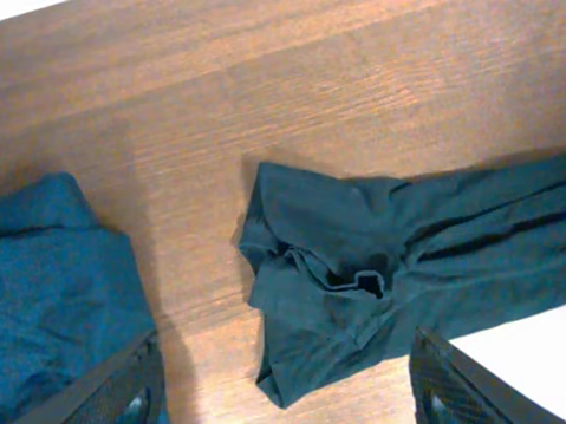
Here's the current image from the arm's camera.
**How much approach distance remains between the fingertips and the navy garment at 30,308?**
22.1 cm.

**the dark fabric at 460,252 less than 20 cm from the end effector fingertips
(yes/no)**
No.

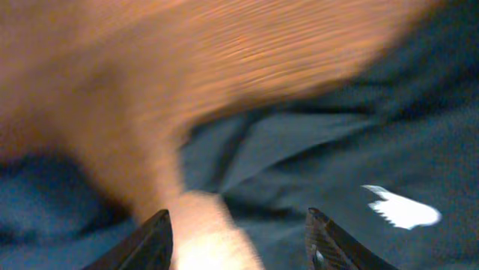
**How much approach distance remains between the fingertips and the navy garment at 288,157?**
9.6 cm.

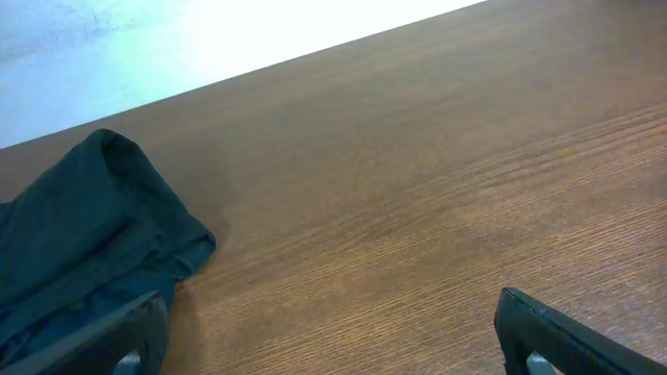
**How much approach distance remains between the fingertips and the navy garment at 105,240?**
14.7 cm.

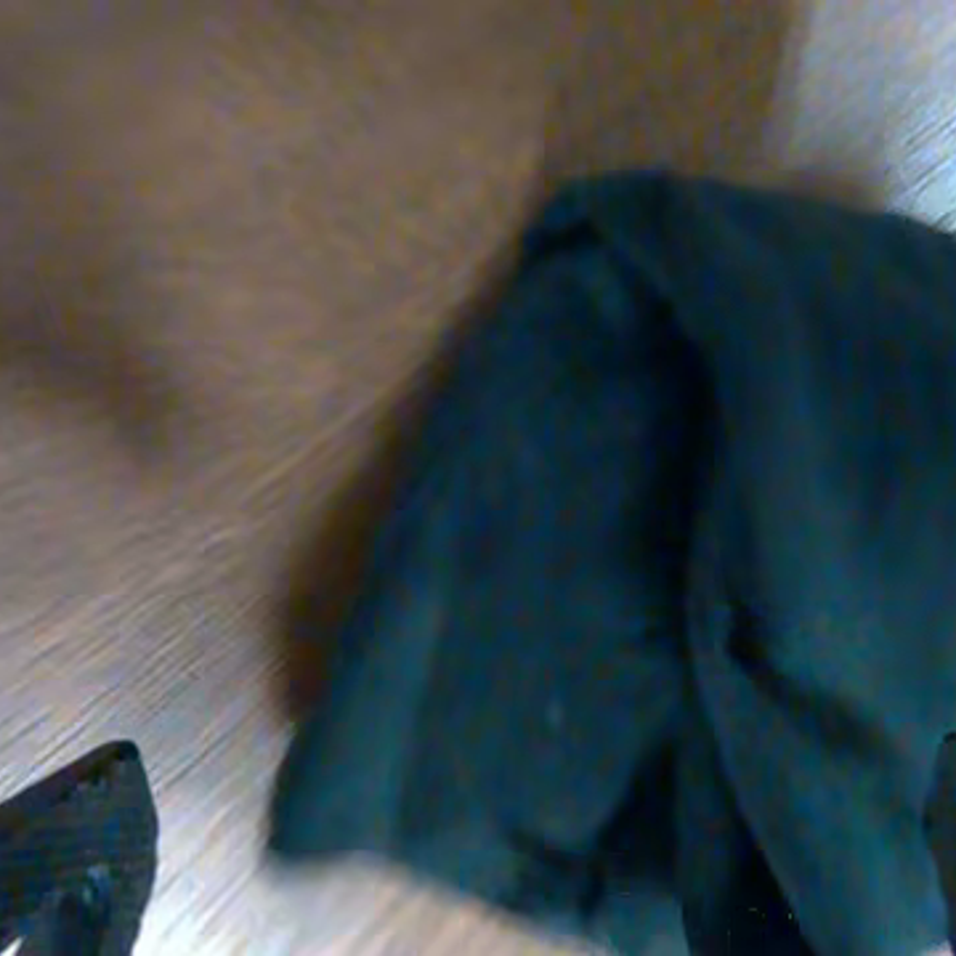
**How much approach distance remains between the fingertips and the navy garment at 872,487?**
5.7 cm.

